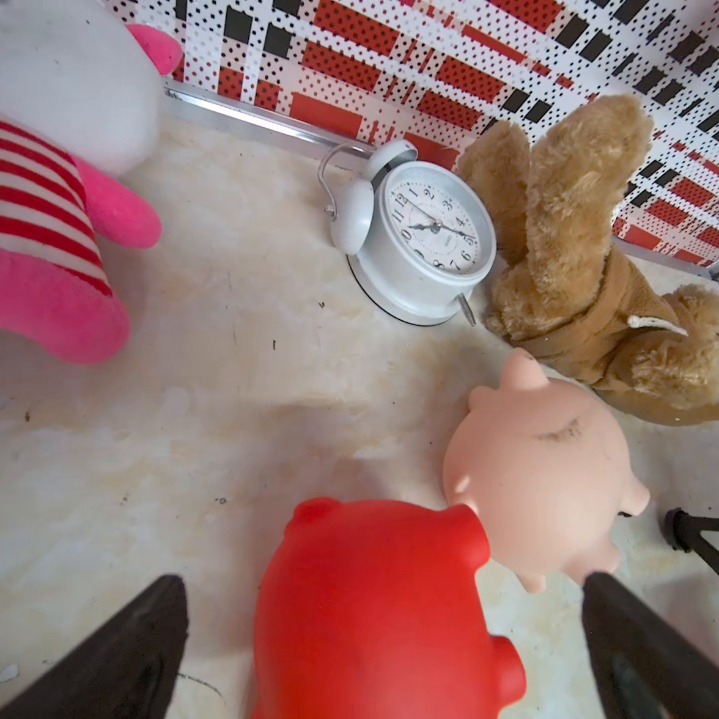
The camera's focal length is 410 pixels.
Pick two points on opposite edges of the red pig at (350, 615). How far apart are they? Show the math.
Actual span ≈ 9.2 cm
Endpoints: (255, 615), (483, 615)
Span in pixels = 483 - 255 = 228 px
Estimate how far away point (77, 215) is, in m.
0.188
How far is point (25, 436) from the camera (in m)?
0.200
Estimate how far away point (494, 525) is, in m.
0.238
